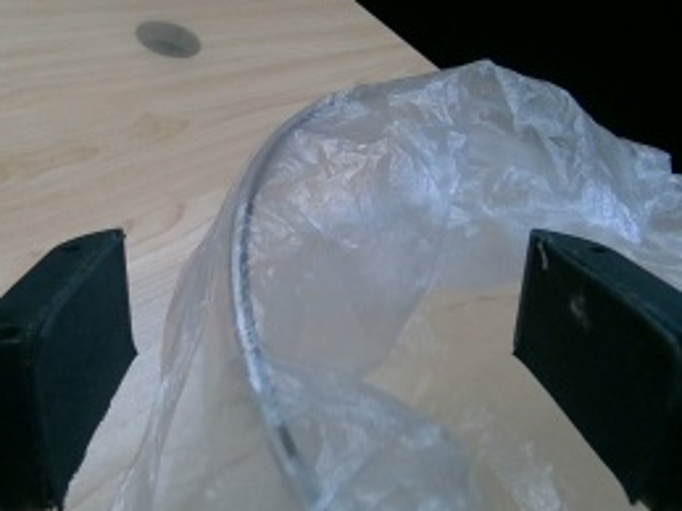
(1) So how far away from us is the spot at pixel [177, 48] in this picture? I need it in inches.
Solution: 16.4 inches
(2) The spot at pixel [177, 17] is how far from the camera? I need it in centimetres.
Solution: 44.5 centimetres
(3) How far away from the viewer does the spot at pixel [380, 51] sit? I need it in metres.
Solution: 0.542 metres
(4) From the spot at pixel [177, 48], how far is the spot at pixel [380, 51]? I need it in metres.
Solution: 0.206 metres
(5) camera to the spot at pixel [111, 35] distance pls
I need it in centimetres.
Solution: 39.3 centimetres
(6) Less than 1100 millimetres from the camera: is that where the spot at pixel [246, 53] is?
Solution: yes
